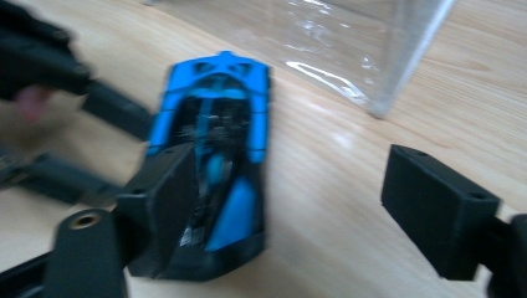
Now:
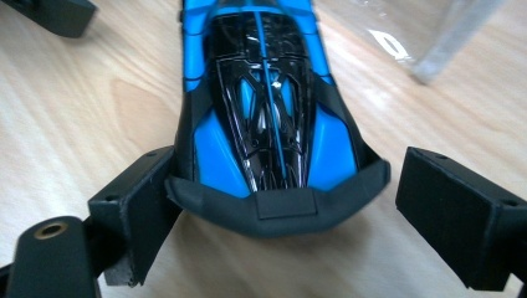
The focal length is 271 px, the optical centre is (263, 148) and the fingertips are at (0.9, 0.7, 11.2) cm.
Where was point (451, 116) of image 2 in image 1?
[407, 142]
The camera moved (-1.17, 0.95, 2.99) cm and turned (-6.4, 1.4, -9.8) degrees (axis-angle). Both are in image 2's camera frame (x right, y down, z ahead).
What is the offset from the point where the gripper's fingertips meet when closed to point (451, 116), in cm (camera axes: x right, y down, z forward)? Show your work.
Same point in image 1: (407, 142)
Lens distortion: small
Corrected for the turn = (407, 142) rotated by (6.4, -1.4, 9.8) degrees = (401, 136)
Disparity in x = 401 - 451 = -50 px
Pixels from centre = 401 - 263 = 138 px
Depth = (focal length * move right - pixels from centre * move ahead) / disparity = (271 * (-1.17) - 138 * 2.99) / (-50) = (-317.07 - 412.62) / (-50) = -729.69 / (-50) = 14.6 cm
Right of the camera: about 10.3 cm
Down from the camera: about -1.8 cm
From the fingertips = (right, down, depth) - fingertips = (10.3, -1.8, 14.6) - (0.9, 0.7, 11.2) = (9.4, -2.5, 3.4) cm
Between the fingers? no
